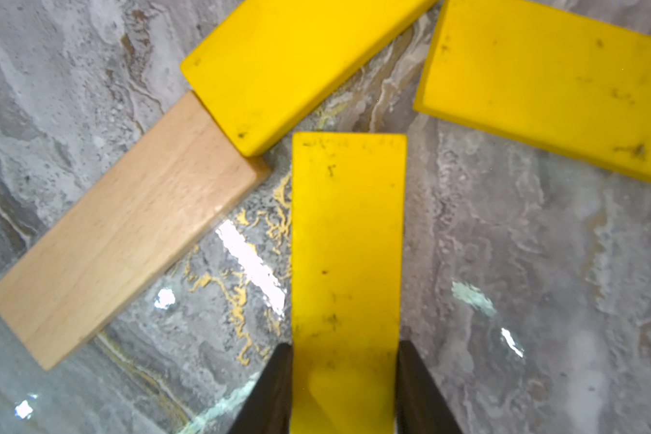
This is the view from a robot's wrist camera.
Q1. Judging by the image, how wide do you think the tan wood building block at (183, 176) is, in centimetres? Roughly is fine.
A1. Around 3 cm across.

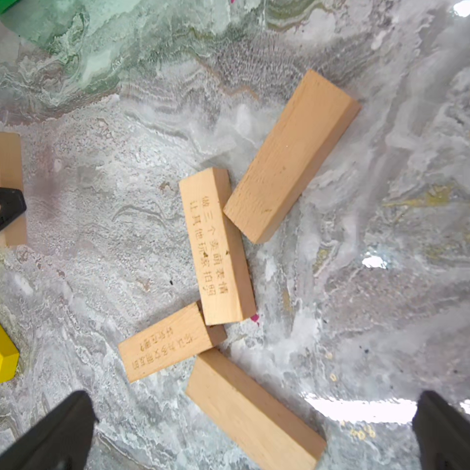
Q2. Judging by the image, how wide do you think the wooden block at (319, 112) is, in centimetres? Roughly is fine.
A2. Around 3 cm across.

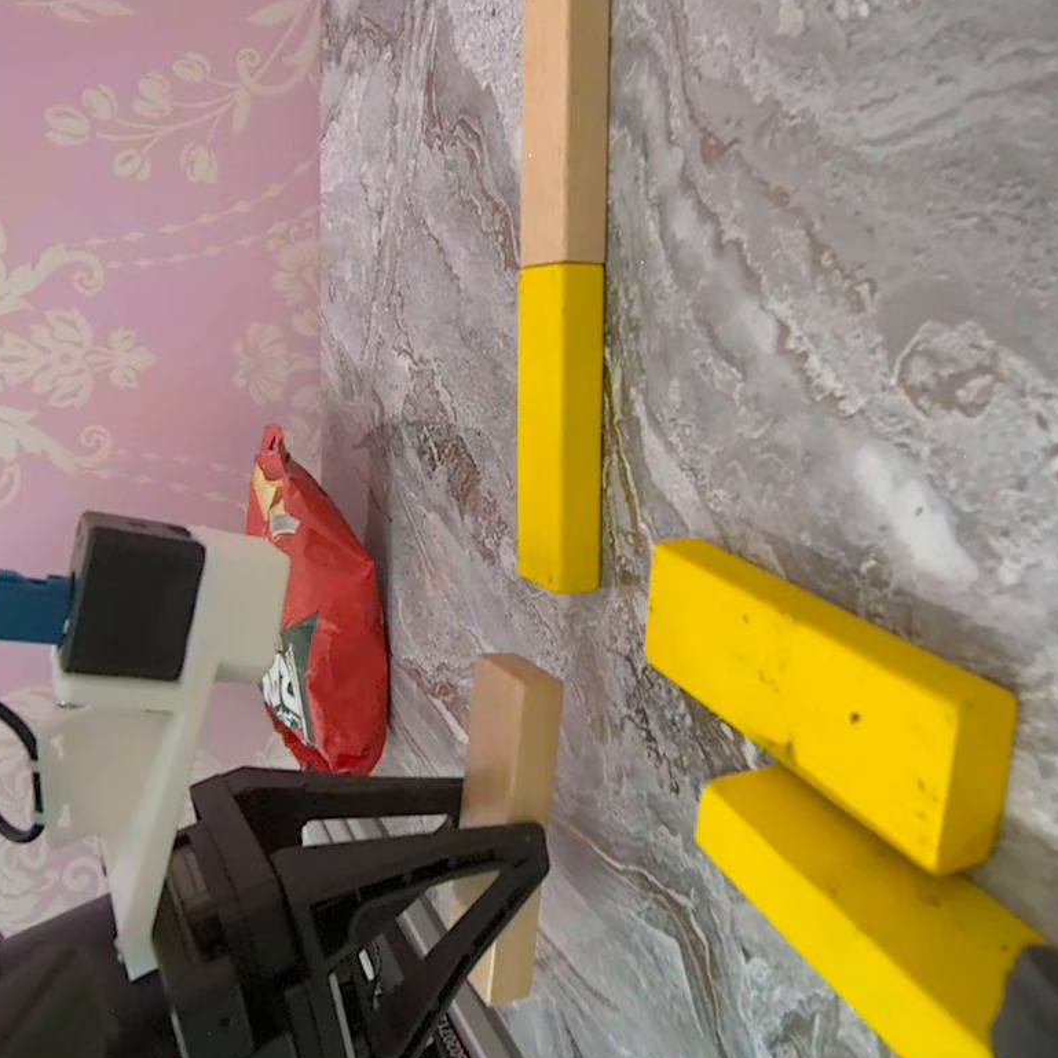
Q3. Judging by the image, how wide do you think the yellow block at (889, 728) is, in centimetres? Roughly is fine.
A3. Around 3 cm across.

